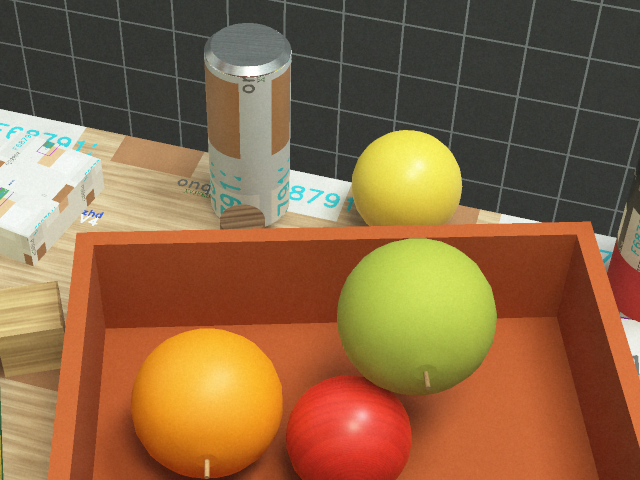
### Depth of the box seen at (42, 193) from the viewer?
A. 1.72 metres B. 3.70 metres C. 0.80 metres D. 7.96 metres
C

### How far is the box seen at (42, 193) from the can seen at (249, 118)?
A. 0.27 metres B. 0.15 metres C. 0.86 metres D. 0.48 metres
B

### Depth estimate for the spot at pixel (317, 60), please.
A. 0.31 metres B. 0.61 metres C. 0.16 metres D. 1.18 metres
D

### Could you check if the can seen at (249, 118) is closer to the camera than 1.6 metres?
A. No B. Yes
B

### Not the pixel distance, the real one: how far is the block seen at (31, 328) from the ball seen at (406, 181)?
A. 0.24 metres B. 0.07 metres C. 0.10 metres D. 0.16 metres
A

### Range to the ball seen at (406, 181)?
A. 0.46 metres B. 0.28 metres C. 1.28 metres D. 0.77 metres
D

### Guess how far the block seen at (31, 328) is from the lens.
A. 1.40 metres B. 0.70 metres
B

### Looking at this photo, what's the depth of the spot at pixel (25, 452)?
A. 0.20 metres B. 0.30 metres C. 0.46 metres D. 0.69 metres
D

